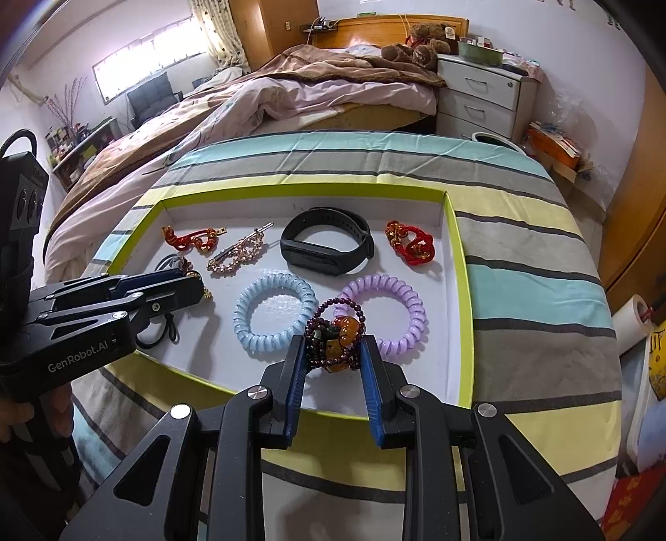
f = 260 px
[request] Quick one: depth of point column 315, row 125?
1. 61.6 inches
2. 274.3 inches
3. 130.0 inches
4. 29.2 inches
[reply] 4
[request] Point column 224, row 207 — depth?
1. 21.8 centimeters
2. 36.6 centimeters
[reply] 1
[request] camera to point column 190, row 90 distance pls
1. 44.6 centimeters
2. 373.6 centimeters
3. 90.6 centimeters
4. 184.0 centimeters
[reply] 4
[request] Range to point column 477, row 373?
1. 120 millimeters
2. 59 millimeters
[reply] 1
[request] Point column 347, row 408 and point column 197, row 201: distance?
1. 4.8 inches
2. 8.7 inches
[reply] 2
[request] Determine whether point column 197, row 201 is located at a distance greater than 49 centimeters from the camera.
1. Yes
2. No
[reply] 2
